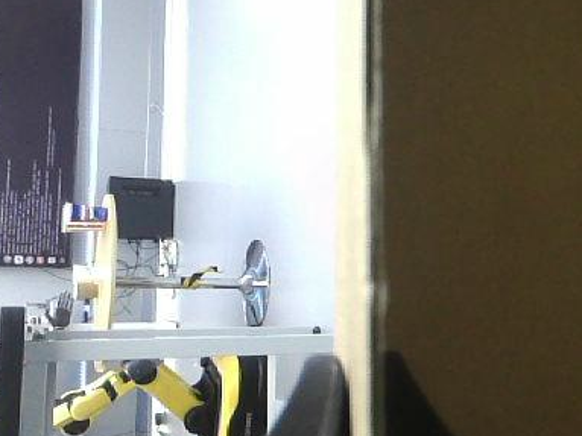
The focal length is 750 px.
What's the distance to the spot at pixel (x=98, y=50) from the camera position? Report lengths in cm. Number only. 514.5
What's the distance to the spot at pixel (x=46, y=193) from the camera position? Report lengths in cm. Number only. 508.2
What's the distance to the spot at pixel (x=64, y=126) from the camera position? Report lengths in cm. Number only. 510.6
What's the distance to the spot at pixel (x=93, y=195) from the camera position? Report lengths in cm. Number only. 513.7
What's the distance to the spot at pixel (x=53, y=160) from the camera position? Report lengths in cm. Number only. 509.1
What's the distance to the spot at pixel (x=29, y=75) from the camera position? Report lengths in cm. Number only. 503.4
